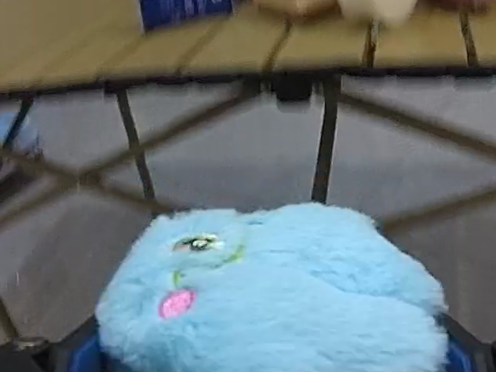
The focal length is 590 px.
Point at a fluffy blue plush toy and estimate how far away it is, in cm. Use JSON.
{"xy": [270, 325], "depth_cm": 10.2}
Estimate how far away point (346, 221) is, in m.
0.13
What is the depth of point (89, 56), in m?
0.43
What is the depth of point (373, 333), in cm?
10.2
